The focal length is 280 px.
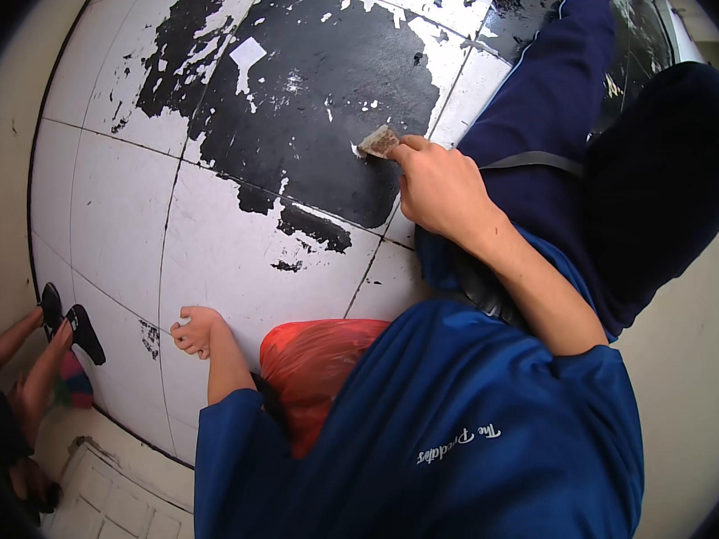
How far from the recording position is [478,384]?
0.204m

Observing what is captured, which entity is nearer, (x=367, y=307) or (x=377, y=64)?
(x=377, y=64)

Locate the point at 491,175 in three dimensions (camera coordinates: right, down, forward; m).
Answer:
(0.166, -0.118, 0.303)

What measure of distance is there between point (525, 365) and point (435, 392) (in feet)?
0.382

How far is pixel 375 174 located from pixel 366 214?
69 millimetres

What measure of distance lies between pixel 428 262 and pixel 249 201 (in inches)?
12.17

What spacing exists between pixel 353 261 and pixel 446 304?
0.225 meters

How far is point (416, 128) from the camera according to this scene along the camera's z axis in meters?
0.397

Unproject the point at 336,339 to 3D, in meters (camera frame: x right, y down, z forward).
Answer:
(-0.037, 0.111, 0.428)

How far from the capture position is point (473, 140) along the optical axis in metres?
0.344

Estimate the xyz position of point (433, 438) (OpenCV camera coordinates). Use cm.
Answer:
(5.1, 11.9, 16.2)

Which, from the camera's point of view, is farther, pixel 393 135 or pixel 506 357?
pixel 393 135

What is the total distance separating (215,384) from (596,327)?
1.657 ft

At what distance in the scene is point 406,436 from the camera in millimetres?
156

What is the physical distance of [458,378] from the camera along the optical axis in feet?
0.674

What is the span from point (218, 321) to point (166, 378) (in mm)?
387

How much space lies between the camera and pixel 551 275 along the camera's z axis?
0.746 ft

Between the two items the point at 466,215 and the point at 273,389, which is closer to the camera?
the point at 466,215

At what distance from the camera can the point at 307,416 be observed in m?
0.339

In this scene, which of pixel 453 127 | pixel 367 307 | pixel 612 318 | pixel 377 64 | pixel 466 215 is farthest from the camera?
pixel 367 307

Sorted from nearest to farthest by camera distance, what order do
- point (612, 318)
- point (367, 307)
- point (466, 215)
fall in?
point (466, 215) → point (612, 318) → point (367, 307)

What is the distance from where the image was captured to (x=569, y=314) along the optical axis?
0.226 meters

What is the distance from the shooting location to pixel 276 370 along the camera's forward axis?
1.393 feet
